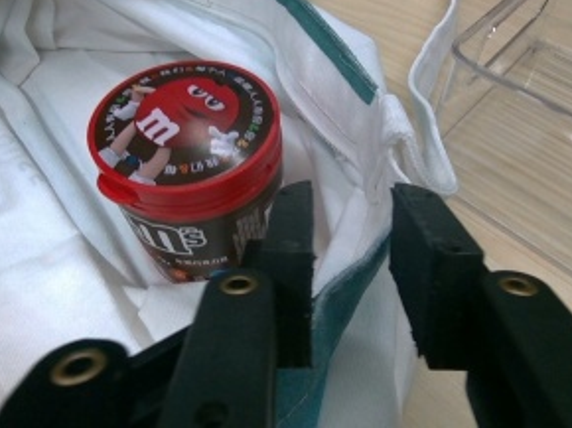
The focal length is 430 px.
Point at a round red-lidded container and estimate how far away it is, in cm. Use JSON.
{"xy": [186, 123], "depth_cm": 14.1}
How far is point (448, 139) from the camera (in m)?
0.24
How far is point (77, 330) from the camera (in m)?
0.15
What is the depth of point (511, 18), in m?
0.31
